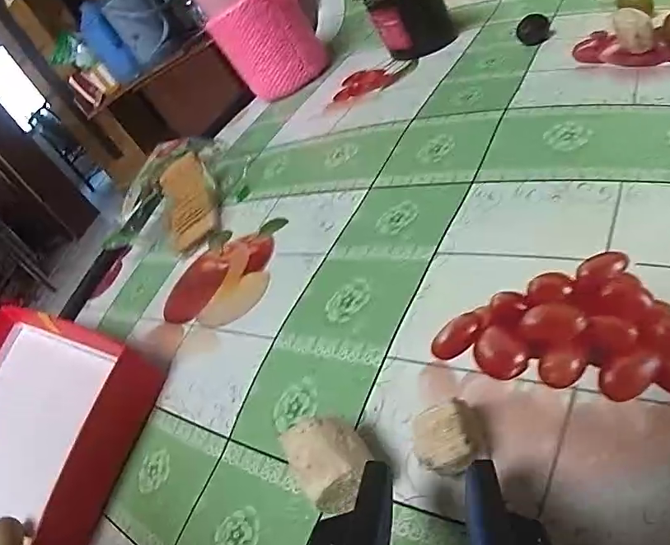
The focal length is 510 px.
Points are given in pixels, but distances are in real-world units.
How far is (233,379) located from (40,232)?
4.182 metres

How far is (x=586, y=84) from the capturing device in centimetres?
23.2

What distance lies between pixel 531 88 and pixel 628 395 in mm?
192

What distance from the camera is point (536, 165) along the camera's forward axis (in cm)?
20.5

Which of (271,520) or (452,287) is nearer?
(271,520)

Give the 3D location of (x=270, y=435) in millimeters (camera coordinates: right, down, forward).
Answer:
(-25, 59, 180)

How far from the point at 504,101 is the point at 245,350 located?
186mm

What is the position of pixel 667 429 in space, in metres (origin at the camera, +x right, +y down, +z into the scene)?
(0.086, 0.039, 0.106)

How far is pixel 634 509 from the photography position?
9.9 centimetres

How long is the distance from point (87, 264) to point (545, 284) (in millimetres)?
3238

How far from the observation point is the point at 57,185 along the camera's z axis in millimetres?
3368

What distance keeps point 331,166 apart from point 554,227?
5.99 inches

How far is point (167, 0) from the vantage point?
138.0 centimetres

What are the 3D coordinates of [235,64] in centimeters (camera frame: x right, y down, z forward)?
(-9.6, -19.0, 43.1)

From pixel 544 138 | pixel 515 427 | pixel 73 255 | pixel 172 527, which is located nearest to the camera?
pixel 515 427

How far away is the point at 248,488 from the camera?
0.556 ft

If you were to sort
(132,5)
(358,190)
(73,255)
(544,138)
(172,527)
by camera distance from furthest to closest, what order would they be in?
1. (73,255)
2. (132,5)
3. (358,190)
4. (544,138)
5. (172,527)

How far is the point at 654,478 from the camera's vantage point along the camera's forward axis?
0.101 meters

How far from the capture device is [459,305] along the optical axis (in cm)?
17.3

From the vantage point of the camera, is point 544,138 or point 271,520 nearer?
point 271,520

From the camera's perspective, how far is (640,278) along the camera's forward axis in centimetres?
14.1

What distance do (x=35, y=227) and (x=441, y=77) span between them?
13.620 ft

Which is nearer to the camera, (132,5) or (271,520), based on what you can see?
(271,520)
